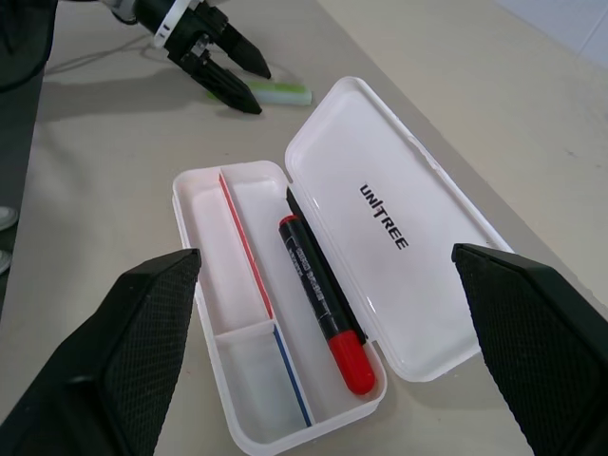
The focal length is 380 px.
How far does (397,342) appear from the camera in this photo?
0.710 feet

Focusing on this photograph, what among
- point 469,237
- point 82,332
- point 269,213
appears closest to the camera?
point 82,332

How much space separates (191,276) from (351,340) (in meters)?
0.144

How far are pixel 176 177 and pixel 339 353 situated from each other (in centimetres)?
19.6

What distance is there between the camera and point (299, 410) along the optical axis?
0.214m

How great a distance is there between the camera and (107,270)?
25.0cm

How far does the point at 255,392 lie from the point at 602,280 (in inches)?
11.66

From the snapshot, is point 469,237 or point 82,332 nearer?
point 82,332

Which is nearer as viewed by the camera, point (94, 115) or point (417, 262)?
point (417, 262)

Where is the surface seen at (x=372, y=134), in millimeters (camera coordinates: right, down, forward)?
(48, -60, 243)

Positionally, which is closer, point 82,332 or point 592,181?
point 82,332

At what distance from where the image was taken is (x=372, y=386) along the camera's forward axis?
0.692ft

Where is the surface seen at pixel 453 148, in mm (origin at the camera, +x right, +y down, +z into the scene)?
(169, -86, 408)

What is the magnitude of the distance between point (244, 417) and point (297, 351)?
50mm

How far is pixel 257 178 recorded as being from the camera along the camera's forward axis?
0.317 m

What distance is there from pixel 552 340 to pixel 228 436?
18.5 cm

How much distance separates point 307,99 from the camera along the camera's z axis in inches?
15.72

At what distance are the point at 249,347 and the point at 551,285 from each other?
0.196 metres

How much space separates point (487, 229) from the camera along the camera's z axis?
185 millimetres

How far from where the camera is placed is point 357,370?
0.686 feet

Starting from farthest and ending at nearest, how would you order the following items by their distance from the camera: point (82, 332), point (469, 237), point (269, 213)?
point (269, 213)
point (469, 237)
point (82, 332)

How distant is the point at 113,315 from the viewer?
0.212 feet

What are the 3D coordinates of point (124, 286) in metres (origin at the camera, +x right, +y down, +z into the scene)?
(-0.034, 0.011, 0.072)
